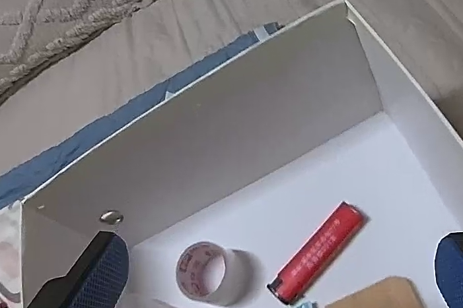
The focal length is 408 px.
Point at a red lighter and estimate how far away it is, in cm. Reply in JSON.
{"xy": [320, 252], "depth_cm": 25.3}
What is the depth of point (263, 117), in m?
0.262
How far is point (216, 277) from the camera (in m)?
0.257
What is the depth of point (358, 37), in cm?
23.5
